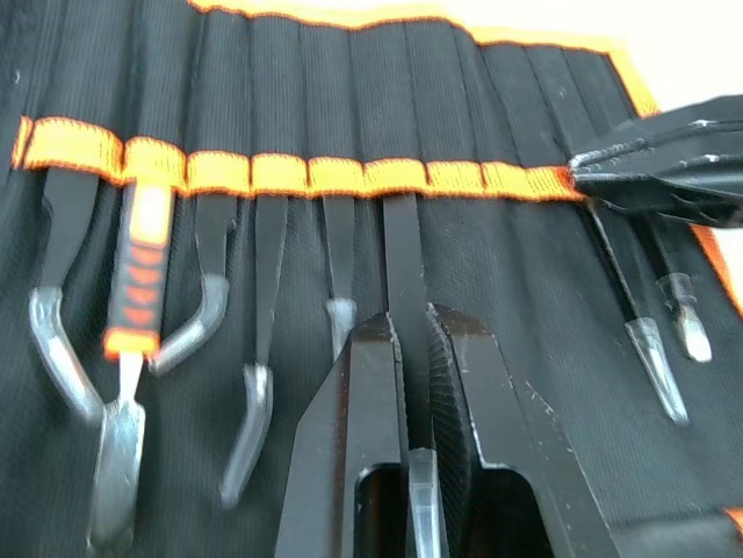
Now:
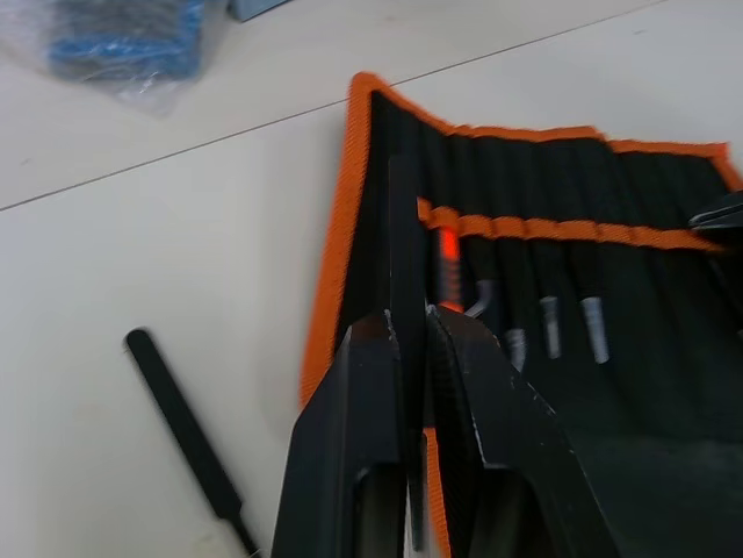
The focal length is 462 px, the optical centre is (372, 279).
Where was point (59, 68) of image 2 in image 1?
out of view
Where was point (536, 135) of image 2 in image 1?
[354, 16]
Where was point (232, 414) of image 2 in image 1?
out of view
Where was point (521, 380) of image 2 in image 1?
on the gripper
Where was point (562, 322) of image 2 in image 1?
hidden
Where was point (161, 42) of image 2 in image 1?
out of view
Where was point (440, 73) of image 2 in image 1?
out of view
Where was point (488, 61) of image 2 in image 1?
out of view
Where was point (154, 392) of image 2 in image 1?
out of view
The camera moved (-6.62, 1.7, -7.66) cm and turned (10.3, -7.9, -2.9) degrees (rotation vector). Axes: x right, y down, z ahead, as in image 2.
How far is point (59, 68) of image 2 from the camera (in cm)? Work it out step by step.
Same point in image 1: out of view, so can't triangulate
Estimated depth ≈ 24.4 cm
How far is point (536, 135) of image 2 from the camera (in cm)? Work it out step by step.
Same point in image 1: (354, 16)
Lens distortion: small
With the camera's turn undone = (354, 16) rotated by (-10.3, 7.9, 2.9) degrees = (427, 117)
Disparity in x = 427 − 536 = -109 px
Pixels from centre = 427 − 372 = 55 px
Depth = (focal length × move right − pixels from centre × move ahead) ÷ disparity = (462 × (-6.62) − 55 × (-7.66)) ÷ (-109) = (-3058.44 − (-421.3)) ÷ (-109) = -2637.14 ÷ (-109) = 24.2 cm
